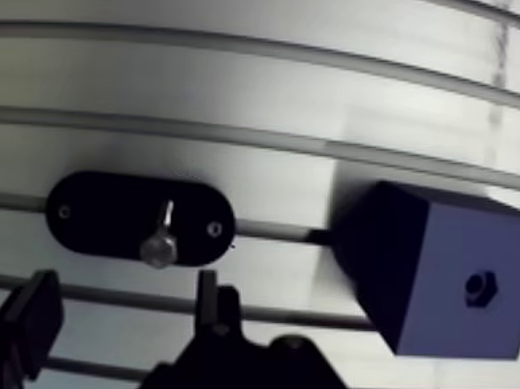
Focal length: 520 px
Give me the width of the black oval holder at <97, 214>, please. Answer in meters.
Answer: 0.045 meters.
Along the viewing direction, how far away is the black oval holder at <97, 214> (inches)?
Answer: 10.7 inches.
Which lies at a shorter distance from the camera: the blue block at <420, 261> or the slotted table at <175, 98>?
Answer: The blue block.
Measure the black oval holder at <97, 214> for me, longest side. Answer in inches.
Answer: 4.1 inches.
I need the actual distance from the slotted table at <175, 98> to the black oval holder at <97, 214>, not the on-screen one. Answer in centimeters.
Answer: 7.5 centimeters.
